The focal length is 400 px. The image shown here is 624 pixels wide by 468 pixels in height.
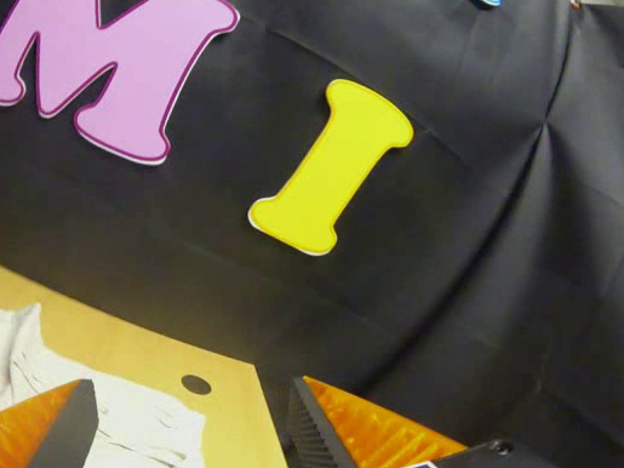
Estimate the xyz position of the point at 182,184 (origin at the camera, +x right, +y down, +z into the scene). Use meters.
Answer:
(-0.186, -0.081, 0.534)

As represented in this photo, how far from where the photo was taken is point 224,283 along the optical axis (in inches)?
24.66

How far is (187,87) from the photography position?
0.481 metres

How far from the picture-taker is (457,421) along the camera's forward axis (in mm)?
806

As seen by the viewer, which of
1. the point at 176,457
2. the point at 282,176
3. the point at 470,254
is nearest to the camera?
the point at 176,457

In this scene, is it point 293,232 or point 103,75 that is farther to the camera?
point 293,232

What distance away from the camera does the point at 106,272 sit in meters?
0.557

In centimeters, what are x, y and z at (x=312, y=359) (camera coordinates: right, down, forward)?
(1.3, 28.4, 75.1)

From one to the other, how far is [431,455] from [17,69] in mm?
614

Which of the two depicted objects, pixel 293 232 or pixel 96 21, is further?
pixel 293 232

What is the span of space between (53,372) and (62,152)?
0.353 m

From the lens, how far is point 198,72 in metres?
0.477

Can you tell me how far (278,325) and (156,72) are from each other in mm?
522

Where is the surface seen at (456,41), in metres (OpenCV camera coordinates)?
(0.294, -0.374, 0.595)

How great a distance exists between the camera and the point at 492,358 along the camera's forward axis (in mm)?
794

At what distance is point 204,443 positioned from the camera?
0.436 metres

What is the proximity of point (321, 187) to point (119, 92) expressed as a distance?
34.0 centimetres

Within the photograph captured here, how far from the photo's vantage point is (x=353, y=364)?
0.788 metres

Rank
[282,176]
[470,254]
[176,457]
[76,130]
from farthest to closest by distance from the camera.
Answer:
1. [470,254]
2. [282,176]
3. [76,130]
4. [176,457]

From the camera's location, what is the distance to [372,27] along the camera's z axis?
53.4 cm

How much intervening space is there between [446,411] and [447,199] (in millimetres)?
546

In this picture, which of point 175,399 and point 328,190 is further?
point 328,190

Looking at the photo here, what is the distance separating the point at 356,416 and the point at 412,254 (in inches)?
24.12
